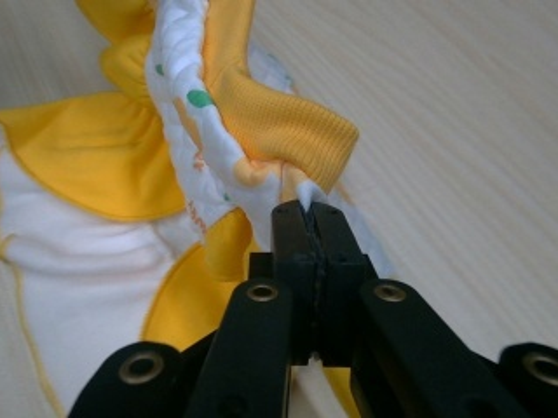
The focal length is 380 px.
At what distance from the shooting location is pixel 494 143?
0.819ft

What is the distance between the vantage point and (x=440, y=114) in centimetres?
25.7

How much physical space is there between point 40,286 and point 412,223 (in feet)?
0.68

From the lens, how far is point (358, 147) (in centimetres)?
24.2

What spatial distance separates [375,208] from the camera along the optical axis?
225 mm

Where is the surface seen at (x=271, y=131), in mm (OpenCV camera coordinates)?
(-2, -20, 97)

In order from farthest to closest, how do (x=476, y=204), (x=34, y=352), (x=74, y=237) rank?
(x=476, y=204) > (x=74, y=237) > (x=34, y=352)

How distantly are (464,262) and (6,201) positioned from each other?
0.860 ft

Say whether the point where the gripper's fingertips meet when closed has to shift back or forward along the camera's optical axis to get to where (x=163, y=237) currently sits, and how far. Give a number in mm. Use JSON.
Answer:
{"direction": "forward", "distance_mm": 93}

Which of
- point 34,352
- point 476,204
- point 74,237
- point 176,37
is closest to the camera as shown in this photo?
point 176,37

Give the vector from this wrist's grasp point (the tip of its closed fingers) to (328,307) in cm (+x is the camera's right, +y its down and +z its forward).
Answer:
(0.4, 1.1, -3.6)

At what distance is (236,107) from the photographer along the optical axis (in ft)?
0.33

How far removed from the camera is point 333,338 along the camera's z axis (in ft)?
0.25

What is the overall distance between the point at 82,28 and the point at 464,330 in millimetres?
316

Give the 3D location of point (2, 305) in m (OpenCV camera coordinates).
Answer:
(-0.141, 0.049, 0.188)

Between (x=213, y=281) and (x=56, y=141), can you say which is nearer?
(x=213, y=281)

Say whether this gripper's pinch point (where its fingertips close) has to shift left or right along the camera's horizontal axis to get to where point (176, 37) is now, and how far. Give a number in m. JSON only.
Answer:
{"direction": "left", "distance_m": 0.041}

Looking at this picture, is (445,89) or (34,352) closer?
(34,352)

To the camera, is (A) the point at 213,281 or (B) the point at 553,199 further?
(B) the point at 553,199

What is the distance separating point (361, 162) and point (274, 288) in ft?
0.59

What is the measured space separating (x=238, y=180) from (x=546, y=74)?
0.946 feet

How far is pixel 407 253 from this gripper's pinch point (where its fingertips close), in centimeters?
12.3

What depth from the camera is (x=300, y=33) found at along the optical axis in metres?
0.28

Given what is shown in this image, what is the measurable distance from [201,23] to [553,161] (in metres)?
0.24

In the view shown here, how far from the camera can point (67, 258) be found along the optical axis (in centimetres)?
19.9

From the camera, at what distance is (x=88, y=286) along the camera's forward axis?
0.637ft

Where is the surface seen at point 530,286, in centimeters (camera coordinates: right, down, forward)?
(14.0, 4.3, 21.1)
